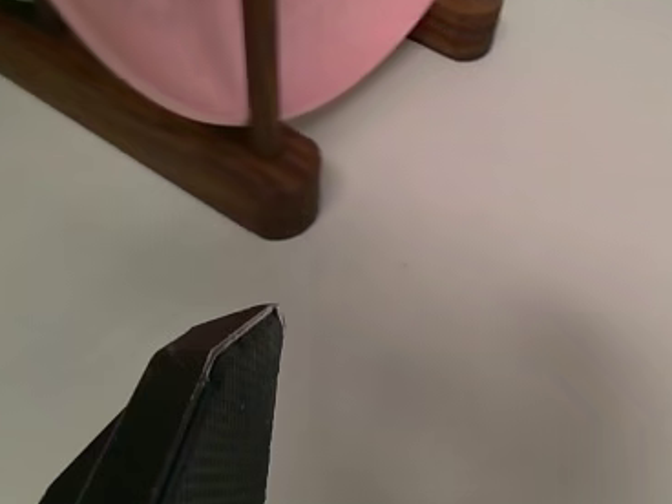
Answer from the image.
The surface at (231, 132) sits 19 cm from the camera.
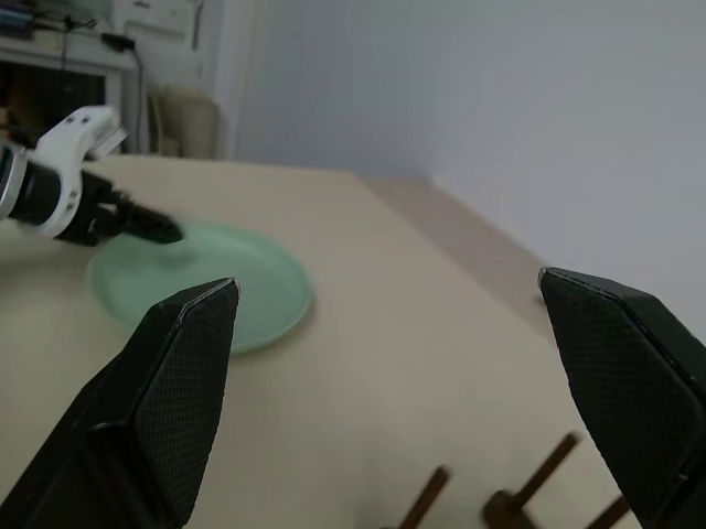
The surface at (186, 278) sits 42 cm from the camera.
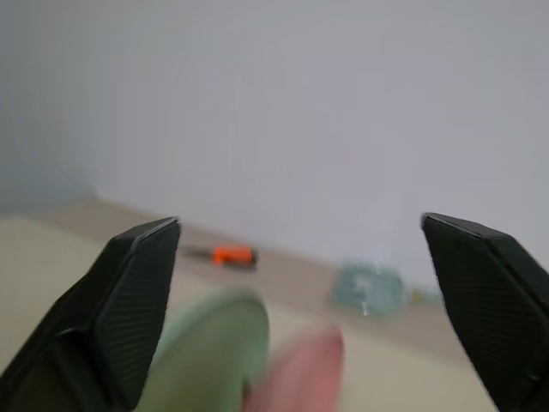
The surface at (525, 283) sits 6 cm from the camera.
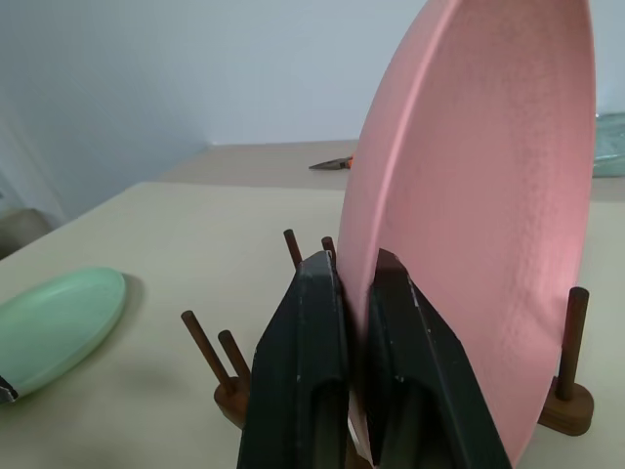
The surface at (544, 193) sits 19 cm from the camera.
